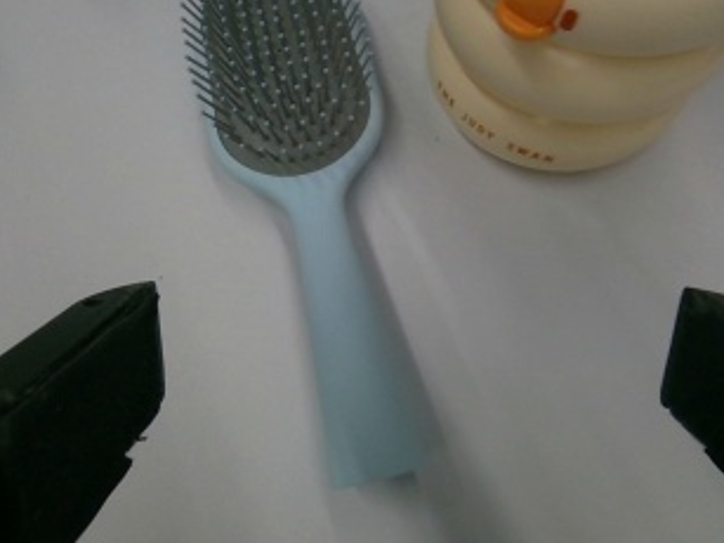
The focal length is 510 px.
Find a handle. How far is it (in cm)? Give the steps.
Location: (366, 381)
Edge pixels: (337, 191), (383, 478)
Size in pixels = sqrt((383 - 337)^2 + (478 - 191)^2) = 291 px
Physical size ≈ 10.1 cm
Distance from the camera = focal length * physical size / size in pixels = 510 * 10.1 / 291 = 17.7 cm
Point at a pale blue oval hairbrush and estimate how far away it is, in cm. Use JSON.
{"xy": [281, 69], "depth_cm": 19.8}
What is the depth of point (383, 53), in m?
0.232
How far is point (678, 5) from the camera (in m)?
0.126
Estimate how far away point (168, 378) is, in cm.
19.1
